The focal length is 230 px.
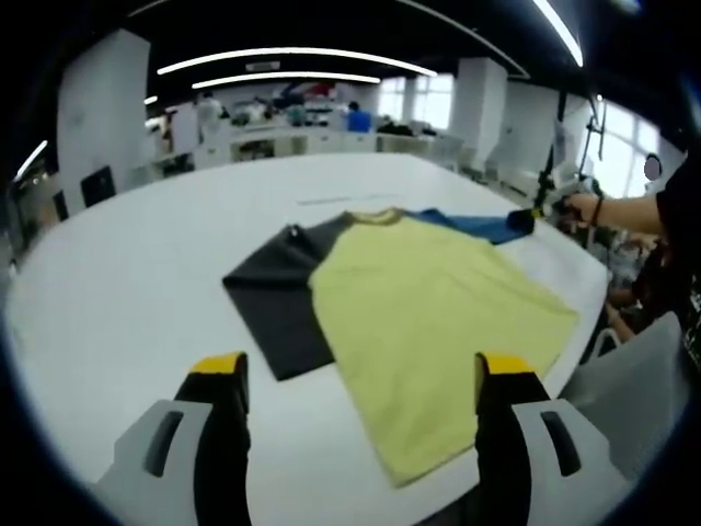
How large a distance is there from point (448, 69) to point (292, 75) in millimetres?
3860

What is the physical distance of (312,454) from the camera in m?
0.13

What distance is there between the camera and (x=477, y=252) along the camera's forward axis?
39.0 cm

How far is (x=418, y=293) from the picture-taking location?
0.30 meters

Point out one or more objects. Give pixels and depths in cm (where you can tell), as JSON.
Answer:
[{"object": "garment", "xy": [427, 296], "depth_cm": 29.1}, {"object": "white bench", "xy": [131, 274]}]

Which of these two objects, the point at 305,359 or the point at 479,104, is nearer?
the point at 305,359

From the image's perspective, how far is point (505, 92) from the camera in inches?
117.51

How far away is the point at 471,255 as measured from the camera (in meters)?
0.38

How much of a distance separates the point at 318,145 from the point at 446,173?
1677 mm

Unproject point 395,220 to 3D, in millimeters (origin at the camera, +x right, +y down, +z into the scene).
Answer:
(73, -76, 464)

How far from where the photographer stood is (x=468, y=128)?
3.56 meters

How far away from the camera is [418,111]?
4923 millimetres

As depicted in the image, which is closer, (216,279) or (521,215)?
(216,279)

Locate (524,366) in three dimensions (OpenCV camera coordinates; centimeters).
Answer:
(7.6, 5.0, 7.9)

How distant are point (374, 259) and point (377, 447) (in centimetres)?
25.7

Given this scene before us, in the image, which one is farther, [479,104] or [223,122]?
[479,104]

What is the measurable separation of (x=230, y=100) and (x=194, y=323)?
663.5 centimetres

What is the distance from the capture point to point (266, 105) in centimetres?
470.4
